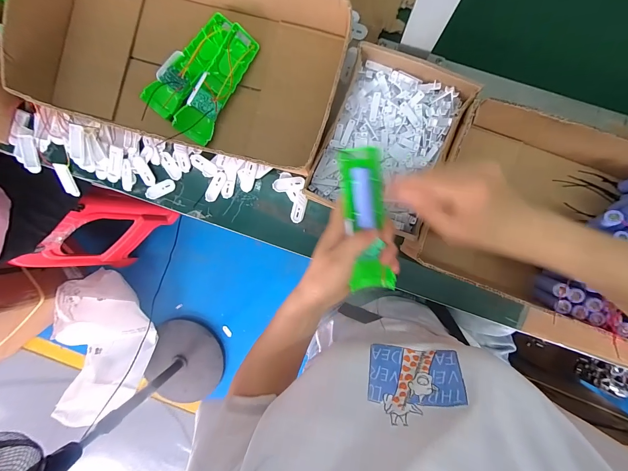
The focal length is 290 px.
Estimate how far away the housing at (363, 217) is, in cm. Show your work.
Edge pixels: (360, 147), (373, 287)
Physical size ~ 16.0 cm
Size in the image = sqrt((373 - 360)**2 + (287 - 147)**2) = 141 px
Distance = focal length * physical size / size in the image = 290 * 16.0 / 141 = 32.9 cm
